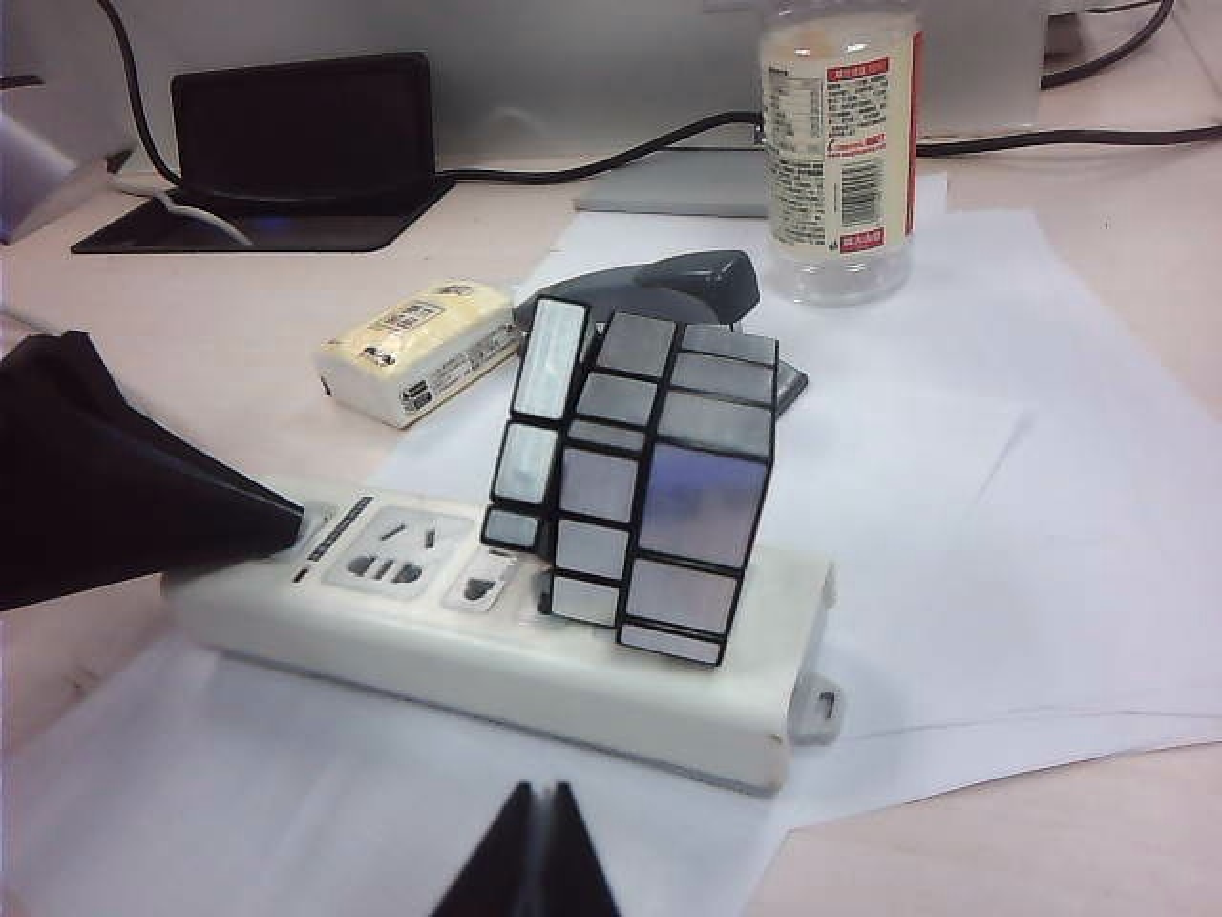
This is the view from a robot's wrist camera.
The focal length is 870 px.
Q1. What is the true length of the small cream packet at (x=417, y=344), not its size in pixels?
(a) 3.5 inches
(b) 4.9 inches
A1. a

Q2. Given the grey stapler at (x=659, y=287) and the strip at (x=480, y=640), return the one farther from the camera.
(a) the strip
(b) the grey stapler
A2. b

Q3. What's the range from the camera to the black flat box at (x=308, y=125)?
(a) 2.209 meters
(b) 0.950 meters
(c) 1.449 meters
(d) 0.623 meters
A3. d

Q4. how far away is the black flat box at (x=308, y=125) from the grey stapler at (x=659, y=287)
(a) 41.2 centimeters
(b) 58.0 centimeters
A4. a

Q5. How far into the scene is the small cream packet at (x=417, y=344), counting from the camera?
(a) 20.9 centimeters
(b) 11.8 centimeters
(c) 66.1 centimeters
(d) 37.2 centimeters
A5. d

